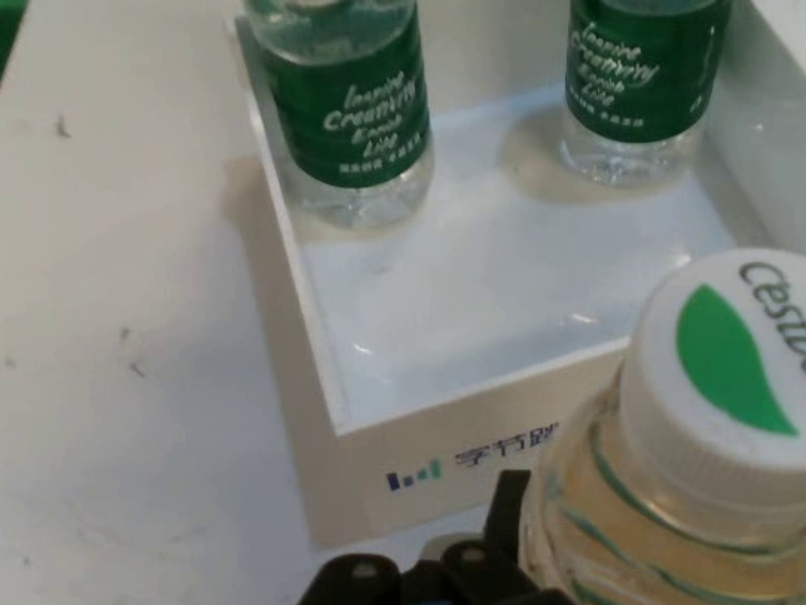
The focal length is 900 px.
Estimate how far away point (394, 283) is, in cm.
38.2
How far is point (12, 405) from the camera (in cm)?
36.0
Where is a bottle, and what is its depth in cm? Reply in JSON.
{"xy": [342, 60], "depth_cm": 31.3}
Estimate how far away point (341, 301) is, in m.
0.378
